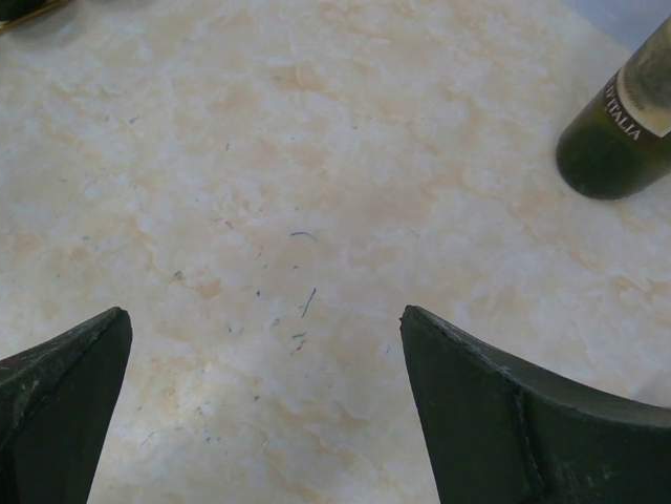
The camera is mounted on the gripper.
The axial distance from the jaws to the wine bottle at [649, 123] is 0.16 meters.
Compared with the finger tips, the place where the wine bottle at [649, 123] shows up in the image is higher.
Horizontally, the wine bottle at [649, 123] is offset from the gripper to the right.
